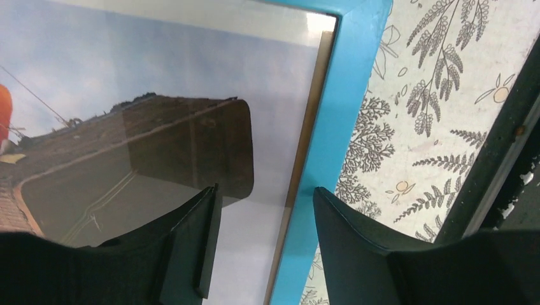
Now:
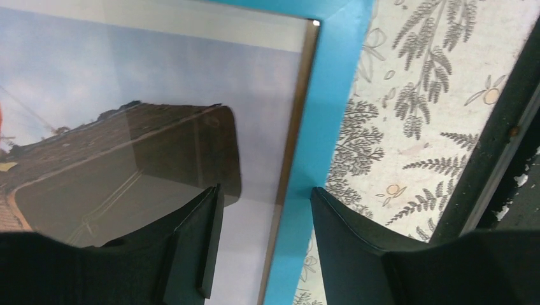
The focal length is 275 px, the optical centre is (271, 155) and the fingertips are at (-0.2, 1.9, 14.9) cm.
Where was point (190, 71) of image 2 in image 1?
[207, 64]
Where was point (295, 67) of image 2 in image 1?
[311, 62]
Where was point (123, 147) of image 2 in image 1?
[135, 140]
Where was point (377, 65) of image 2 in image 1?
[391, 62]
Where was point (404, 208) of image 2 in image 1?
[412, 205]
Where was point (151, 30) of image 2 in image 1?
[166, 21]
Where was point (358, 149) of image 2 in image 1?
[369, 145]
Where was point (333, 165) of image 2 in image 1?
[344, 161]
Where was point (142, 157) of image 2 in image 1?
[154, 151]
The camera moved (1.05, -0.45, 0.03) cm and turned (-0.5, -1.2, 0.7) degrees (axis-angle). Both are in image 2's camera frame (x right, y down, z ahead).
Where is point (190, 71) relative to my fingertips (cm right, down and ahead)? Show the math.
Match in image 1: (207, 64)
Lens distortion: small
With the camera's turn undone = (207, 64) rotated by (0.5, 1.2, -0.7) degrees = (212, 63)
Parallax in x = 212 - 190 = 22 px
Pixels from centre = 212 - 271 = -59 px
Depth = (focal length * move right - pixels from centre * move ahead) / parallax = (275 * 1.05 - (-59) * 0.03) / 22 = (288.75 - (-1.77)) / 22 = 290.52 / 22 = 13.2 cm
Right of the camera = (x - centre x) * depth / focal length = (190 - 271) * 13.2 / 275 = -3.9 cm
Down from the camera = (y - centre y) * depth / focal length = (71 - 155) * 13.2 / 275 = -4.0 cm
Offset = (right, down, depth) - fingertips = (-3.9, -4.0, 13.2) - (-0.2, 1.9, 14.9) = (-3.7, -5.9, -1.7) cm
Between the fingers? no
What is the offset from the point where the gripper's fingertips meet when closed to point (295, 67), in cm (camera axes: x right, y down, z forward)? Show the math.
Match in image 1: (311, 62)
Lens distortion: small
With the camera's turn undone = (311, 62) rotated by (0.5, 1.2, -0.7) degrees = (316, 58)
Parallax in x = 316 - 295 = 21 px
Pixels from centre = 316 - 271 = 45 px
Depth = (focal length * move right - pixels from centre * move ahead) / parallax = (275 * 1.05 - 45 * 0.03) / 21 = (288.75 - 1.35) / 21 = 287.4 / 21 = 13.7 cm
Right of the camera = (x - centre x) * depth / focal length = (295 - 271) * 13.7 / 275 = 1.2 cm
Down from the camera = (y - centre y) * depth / focal length = (67 - 155) * 13.7 / 275 = -4.4 cm
Offset = (right, down, depth) - fingertips = (1.2, -4.4, 13.7) - (-0.2, 1.9, 14.9) = (1.4, -6.3, -1.2) cm
Between the fingers? no
